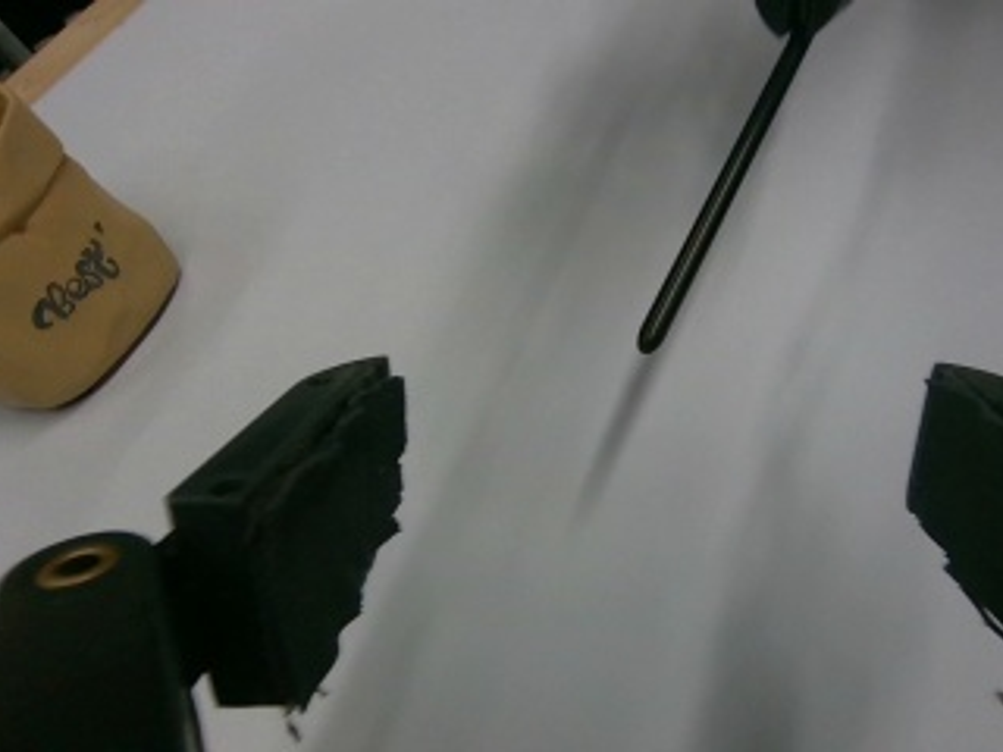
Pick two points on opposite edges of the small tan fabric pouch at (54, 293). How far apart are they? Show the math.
True size: about 9.0 cm
Endpoints: (54, 136), (54, 408)
Size in the image = 408 - 136 = 272 px
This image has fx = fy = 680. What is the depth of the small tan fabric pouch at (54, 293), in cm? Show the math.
Distance = focal length * true size / size in the image = 680 * 9.0 / 272 = 22.5 cm
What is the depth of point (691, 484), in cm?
17.7
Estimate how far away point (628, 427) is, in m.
0.190
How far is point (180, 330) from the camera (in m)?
0.248
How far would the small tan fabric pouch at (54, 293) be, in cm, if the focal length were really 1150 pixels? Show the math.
Distance = focal length * true size / size in the image = 1150 * 9.0 / 272 = 38.1 cm
